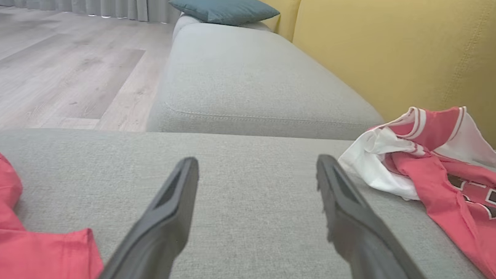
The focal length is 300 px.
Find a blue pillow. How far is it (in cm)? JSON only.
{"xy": [223, 8], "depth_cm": 158.3}
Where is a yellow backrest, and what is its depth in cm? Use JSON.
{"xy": [437, 42], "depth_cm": 64.2}
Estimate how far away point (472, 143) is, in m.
0.382
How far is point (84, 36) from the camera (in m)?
2.365
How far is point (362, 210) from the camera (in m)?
0.078
